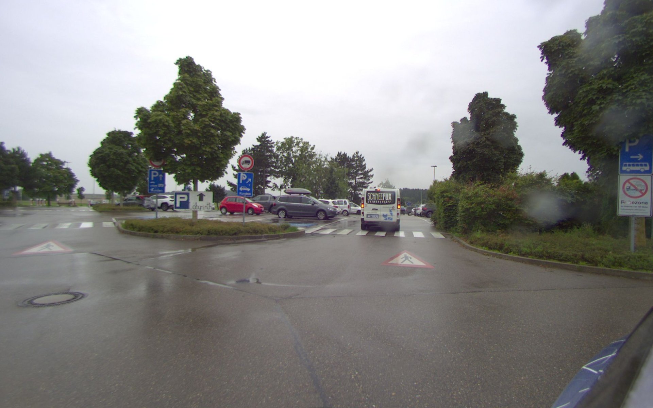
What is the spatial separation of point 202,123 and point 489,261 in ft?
32.7

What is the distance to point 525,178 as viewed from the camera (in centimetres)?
1218

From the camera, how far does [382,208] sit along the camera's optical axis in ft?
50.8

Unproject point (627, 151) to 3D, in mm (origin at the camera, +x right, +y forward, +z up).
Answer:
(6818, 7545, 1038)

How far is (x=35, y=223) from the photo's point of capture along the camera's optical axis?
14.5m

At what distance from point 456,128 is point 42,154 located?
70710 mm

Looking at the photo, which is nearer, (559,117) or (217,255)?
(217,255)

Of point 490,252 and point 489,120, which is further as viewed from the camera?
point 489,120

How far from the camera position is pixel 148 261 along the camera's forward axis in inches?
296

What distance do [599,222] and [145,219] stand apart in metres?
17.5

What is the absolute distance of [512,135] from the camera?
17.7 m

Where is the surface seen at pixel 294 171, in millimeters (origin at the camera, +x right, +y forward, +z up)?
(-5374, 65788, 5363)

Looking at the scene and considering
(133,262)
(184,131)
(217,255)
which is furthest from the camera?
(184,131)

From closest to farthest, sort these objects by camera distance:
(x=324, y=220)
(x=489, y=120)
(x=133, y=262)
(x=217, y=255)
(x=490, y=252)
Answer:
1. (x=133, y=262)
2. (x=217, y=255)
3. (x=490, y=252)
4. (x=489, y=120)
5. (x=324, y=220)

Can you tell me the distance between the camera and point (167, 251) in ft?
28.9

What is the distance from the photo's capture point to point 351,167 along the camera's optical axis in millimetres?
66845

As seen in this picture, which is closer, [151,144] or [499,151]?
[151,144]

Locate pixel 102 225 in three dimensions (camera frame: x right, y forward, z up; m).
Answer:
(-9.49, 14.61, -1.05)

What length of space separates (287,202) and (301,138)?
45.0 metres

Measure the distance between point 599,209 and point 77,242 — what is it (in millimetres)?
17777

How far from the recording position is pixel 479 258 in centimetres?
828

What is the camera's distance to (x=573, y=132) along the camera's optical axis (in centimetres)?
936

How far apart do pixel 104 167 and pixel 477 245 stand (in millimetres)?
29766
